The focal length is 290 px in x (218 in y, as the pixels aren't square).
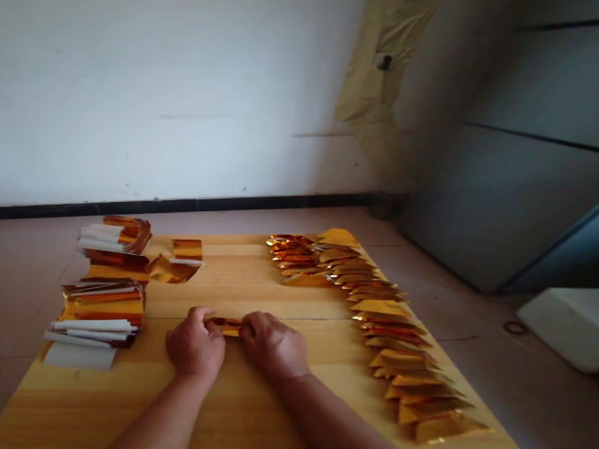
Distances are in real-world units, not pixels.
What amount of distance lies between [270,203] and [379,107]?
848mm

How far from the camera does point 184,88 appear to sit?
1287 mm

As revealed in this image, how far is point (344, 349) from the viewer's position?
0.47 m

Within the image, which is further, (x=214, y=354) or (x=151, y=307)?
(x=151, y=307)

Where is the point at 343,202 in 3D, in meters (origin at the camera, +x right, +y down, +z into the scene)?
(0.252, -0.182, 1.962)

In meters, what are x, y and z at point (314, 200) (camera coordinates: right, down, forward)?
(0.082, -0.208, 1.983)

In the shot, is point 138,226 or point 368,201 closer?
point 138,226

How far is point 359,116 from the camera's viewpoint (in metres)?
1.56

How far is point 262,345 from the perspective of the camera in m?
0.38

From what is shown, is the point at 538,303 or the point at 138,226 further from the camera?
the point at 538,303

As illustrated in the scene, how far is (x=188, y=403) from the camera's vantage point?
299 mm

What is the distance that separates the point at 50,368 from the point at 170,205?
145.6 centimetres

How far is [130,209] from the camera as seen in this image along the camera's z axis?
1561 mm

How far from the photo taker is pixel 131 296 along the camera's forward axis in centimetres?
43.5

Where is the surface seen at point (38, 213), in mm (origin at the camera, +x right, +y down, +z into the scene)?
(-1595, -94, 1417)

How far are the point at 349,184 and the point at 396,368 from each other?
1.53 meters

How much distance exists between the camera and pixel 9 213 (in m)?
1.37

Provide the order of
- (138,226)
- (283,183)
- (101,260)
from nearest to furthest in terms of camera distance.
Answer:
1. (101,260)
2. (138,226)
3. (283,183)

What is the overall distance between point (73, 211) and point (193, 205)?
75.9 centimetres

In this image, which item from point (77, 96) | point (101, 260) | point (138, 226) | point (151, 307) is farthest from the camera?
point (77, 96)

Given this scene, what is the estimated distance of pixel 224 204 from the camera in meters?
1.78

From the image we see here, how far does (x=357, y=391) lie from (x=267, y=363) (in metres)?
0.13

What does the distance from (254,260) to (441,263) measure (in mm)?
1288
